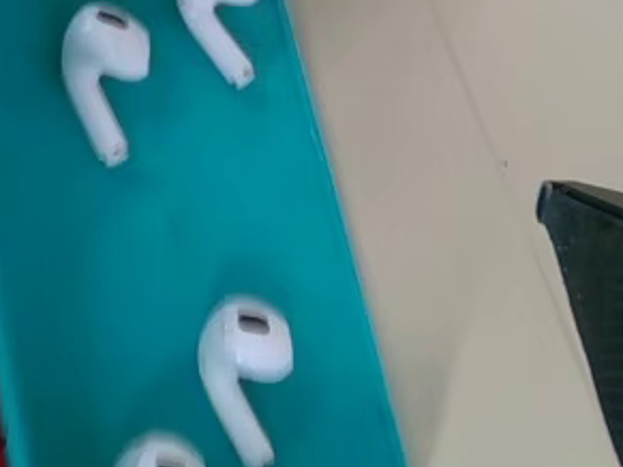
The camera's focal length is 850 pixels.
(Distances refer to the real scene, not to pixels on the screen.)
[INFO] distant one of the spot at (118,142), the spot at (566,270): The spot at (118,142)
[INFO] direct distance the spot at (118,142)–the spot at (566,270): 114 millimeters
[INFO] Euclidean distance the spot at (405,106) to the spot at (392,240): 35 millimeters
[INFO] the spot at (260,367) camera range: 189 millimeters
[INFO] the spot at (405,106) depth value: 218 millimeters
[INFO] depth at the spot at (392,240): 212 millimeters
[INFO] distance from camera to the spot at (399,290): 211 millimeters
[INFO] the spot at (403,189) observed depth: 215 millimeters
